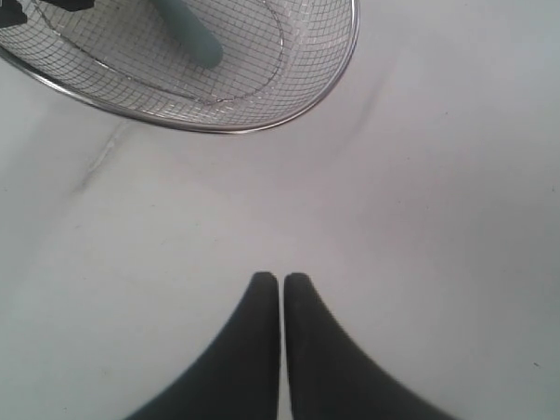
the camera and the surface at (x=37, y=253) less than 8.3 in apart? no
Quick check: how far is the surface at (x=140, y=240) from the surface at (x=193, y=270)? roughly 1.8 in
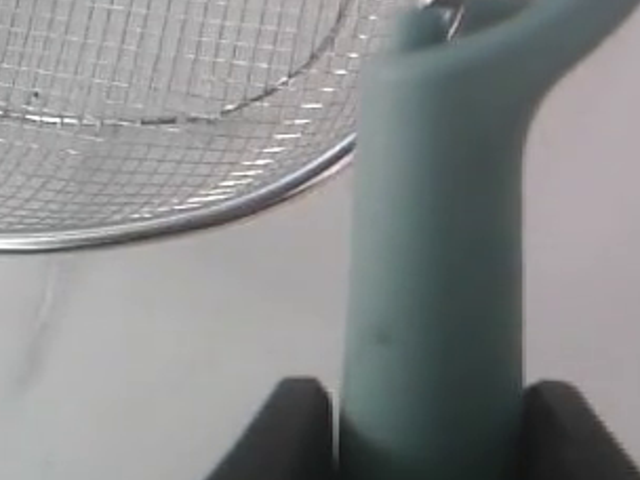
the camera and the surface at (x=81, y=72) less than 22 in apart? yes
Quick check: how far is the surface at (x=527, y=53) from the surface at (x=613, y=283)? roughly 8.4 in
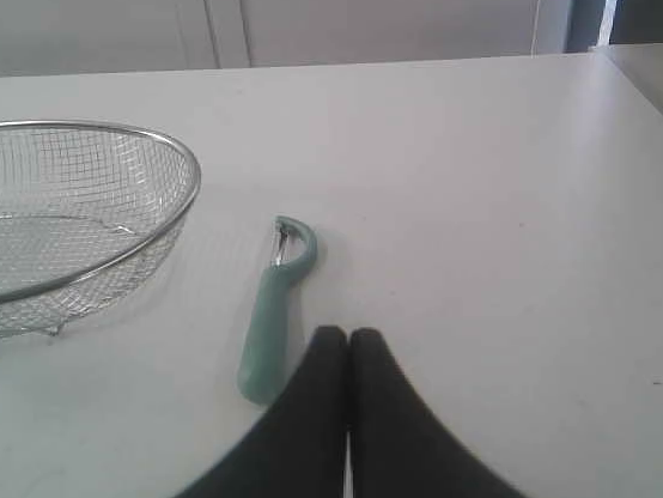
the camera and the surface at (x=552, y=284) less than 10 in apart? no
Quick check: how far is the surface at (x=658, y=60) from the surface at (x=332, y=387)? roughly 28.7 in
